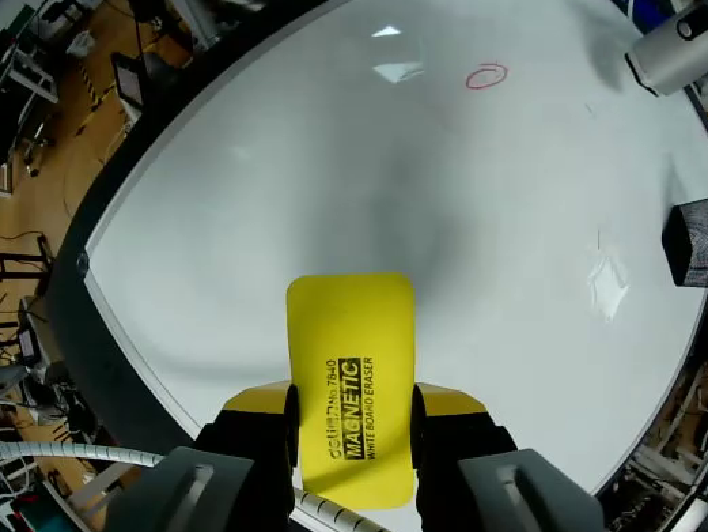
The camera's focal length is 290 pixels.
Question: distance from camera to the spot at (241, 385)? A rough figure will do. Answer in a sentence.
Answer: In camera coordinates, the spot at (241, 385) has a depth of 18 cm.

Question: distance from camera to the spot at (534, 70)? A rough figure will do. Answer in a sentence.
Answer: In camera coordinates, the spot at (534, 70) has a depth of 17 cm.

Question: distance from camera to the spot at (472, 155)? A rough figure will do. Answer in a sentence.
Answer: In camera coordinates, the spot at (472, 155) has a depth of 17 cm.

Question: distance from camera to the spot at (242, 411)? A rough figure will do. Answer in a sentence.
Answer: In camera coordinates, the spot at (242, 411) has a depth of 7 cm.

